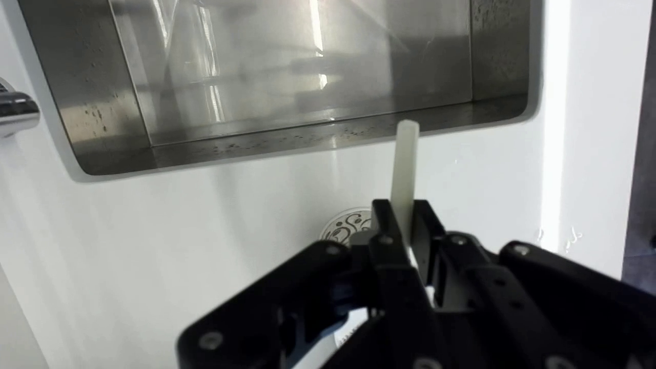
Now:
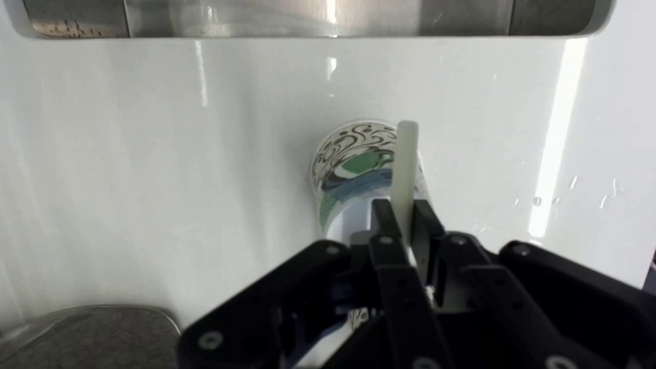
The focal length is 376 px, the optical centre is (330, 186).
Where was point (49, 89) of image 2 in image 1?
[100, 217]
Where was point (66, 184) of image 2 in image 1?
[117, 289]
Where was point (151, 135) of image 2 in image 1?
[184, 242]
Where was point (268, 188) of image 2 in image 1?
hidden
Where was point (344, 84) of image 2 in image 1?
[334, 183]
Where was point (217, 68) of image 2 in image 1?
[231, 185]
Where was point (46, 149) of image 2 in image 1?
[100, 264]
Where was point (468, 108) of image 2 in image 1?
[439, 189]
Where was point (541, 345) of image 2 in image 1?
on the gripper
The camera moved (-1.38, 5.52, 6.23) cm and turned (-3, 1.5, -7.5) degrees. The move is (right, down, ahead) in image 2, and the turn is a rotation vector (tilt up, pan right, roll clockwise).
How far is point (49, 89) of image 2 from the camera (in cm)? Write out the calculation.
Match in image 1: (100, 217)
Lens distortion: small
With the camera's turn undone = (100, 217) rotated by (3, -1.5, 7.5) degrees = (86, 166)
Disparity in y = 166 - 89 = 77 px
Pixels from centre = 166 - 186 = -20 px
Depth = (focal length * move down - pixels from centre * move ahead) / disparity = (376 * 5.52 - (-20) * 6.23) / 77 = (2075.52 - (-124.6)) / 77 = 2200.12 / 77 = 28.6 cm
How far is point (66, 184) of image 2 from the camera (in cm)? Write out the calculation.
Match in image 1: (117, 289)
Lens distortion: small
With the camera's turn undone = (117, 289) rotated by (3, -1.5, 7.5) degrees = (96, 240)
Disparity in y = 240 - 184 = 56 px
Pixels from centre = 240 - 186 = 54 px
Depth = (focal length * move down - pixels from centre * move ahead) / disparity = (376 * 5.52 - 54 * 6.23) / 56 = (2075.52 - 336.42) / 56 = 1739.1 / 56 = 31.1 cm
